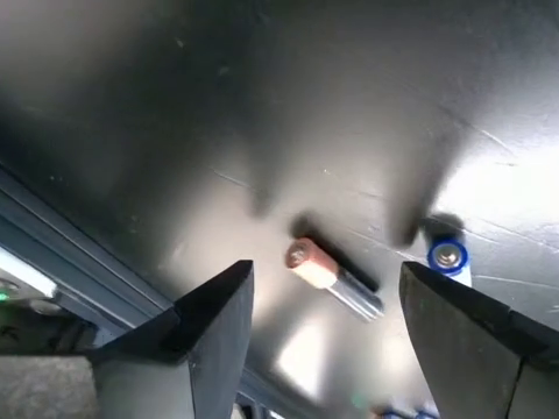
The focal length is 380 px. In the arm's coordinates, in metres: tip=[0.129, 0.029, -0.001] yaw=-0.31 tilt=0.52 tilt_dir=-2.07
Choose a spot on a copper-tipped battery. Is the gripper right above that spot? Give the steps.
Copper-tipped battery: at (331, 277)
Going straight down, the gripper lands at: (327, 272)
Error right in the picture ≈ 0.001 m
Error up in the picture ≈ -0.003 m
Picture right, in the arm's axes = (cos(yaw), sin(yaw)) = (cos(-0.31), sin(-0.31)) = (0.952, -0.305)
Picture up, in the arm's axes = (-sin(yaw), cos(yaw)) = (0.305, 0.952)
Move = error right × picture right + error up × picture up = 0.001 × (0.952, -0.305) + (-0.003) × (0.305, 0.952) = (0.000, -0.003) m
New position = tip + move = (0.129, 0.029) + (0.000, -0.003) = (0.129, 0.026) m
Length of the move = √(0.000² + (-0.003)²) = 0.003 m
Lined up (within 0.02 m)? 0.003 < 0.02, so yes
